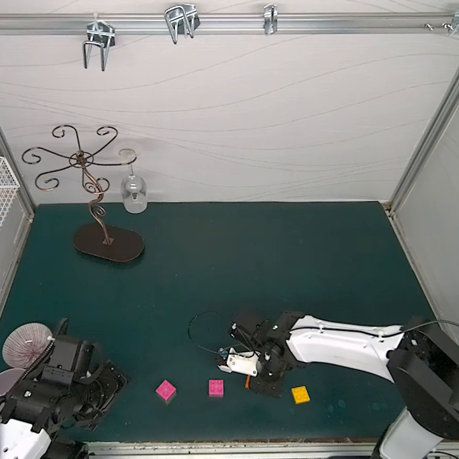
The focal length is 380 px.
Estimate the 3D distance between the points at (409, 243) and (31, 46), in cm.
118.6
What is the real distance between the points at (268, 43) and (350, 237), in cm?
60.6
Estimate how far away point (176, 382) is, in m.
0.872
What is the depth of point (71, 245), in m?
1.121
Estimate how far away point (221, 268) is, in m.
1.095
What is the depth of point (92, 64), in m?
0.756
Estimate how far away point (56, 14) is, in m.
0.818
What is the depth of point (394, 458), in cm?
62.8
